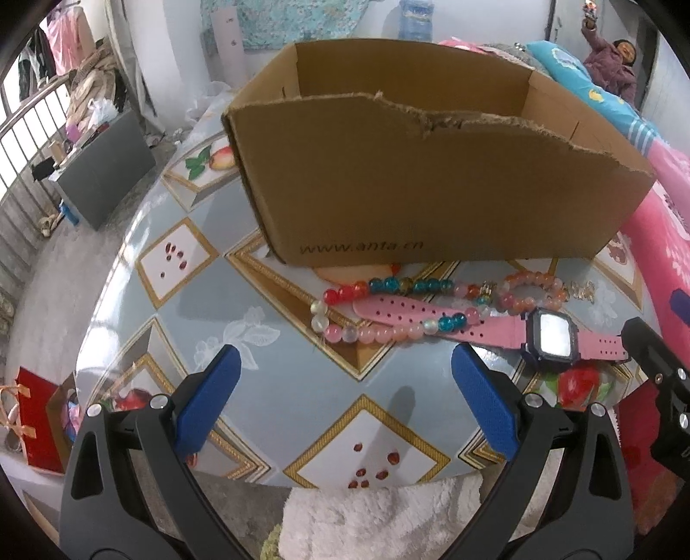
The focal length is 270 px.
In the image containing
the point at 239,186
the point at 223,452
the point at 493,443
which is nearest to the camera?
the point at 493,443

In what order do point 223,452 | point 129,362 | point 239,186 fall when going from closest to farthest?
point 223,452 < point 129,362 < point 239,186

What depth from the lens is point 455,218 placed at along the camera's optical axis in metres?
0.133

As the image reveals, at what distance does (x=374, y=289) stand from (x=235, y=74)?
202.7 cm

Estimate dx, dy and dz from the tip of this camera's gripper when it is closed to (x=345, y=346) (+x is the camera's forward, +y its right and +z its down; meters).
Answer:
(0.014, 0.000, 0.005)

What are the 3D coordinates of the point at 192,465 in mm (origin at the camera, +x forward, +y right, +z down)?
(109, -94, 116)

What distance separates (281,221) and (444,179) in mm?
83

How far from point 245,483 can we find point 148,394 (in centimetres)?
8.5

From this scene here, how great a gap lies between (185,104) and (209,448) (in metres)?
1.822

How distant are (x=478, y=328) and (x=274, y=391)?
4.88 inches

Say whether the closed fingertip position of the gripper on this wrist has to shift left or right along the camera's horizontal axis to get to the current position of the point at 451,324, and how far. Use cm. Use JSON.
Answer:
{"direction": "right", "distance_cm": 5.9}

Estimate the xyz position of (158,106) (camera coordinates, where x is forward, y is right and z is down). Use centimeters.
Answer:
(111.9, -120.5, -108.9)

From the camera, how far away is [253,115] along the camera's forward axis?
81 millimetres

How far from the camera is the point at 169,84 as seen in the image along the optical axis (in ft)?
3.352

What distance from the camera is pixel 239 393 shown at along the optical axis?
0.428ft

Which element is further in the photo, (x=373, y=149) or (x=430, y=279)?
(x=430, y=279)

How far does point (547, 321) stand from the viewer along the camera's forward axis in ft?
0.427

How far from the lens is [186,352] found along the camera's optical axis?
141 mm

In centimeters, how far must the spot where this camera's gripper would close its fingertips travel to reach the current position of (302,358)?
2.9

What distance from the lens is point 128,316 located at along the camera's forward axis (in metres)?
0.154

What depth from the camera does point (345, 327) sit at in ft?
0.470

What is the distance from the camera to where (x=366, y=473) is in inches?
4.35

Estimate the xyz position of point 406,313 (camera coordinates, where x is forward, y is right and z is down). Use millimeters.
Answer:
(152, 36, 23)

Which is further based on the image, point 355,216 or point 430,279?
point 430,279

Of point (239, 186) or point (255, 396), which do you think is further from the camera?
point (239, 186)

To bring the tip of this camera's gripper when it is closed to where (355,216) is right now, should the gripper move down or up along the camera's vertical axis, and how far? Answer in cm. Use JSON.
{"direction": "up", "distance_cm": 6.4}

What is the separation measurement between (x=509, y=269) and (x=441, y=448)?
0.428ft
